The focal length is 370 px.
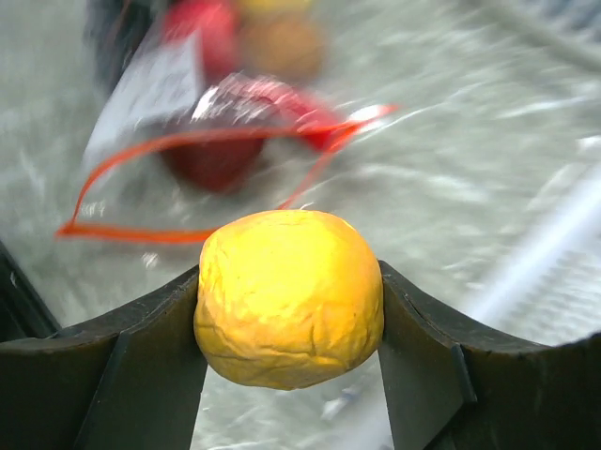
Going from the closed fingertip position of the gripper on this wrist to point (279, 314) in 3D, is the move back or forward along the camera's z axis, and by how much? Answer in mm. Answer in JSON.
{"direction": "back", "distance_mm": 50}

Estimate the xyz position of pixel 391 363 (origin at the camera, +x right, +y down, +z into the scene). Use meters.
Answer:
(0.025, 0.042, 0.111)

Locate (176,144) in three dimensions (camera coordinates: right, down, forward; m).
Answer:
(-0.091, -0.054, 0.254)

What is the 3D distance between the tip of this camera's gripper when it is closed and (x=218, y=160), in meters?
0.15

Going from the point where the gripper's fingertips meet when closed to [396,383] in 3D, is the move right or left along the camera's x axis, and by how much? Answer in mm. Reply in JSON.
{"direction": "right", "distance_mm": 31}

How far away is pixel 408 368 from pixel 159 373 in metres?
0.06

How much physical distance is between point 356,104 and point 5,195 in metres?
0.32

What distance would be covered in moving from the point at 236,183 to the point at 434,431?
0.846ft

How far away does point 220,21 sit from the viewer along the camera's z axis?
28.0 centimetres

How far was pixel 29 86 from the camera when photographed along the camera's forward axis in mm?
349

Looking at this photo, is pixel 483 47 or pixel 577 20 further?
pixel 483 47

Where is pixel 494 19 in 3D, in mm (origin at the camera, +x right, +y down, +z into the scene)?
(176, -193, 345)

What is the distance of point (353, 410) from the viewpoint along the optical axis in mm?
262

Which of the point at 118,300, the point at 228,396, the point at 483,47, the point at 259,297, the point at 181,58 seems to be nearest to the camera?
the point at 259,297

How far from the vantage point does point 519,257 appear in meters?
0.28

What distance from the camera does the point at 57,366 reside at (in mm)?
54

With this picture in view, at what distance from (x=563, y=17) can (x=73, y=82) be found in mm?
439

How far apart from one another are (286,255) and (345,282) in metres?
0.02

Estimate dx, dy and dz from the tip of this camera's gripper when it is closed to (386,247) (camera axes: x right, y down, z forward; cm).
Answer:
(6.7, 0.0, 14.3)

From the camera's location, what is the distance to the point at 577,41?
0.31 metres

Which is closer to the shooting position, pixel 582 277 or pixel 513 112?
pixel 582 277

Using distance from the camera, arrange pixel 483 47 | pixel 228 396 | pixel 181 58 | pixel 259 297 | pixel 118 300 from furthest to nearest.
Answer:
1. pixel 483 47
2. pixel 118 300
3. pixel 228 396
4. pixel 181 58
5. pixel 259 297

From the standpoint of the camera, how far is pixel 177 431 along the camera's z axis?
0.10 m

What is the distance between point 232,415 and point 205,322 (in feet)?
0.64

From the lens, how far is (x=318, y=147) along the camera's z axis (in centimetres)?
31.7

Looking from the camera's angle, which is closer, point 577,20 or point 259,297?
point 259,297

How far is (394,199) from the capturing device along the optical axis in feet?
0.99
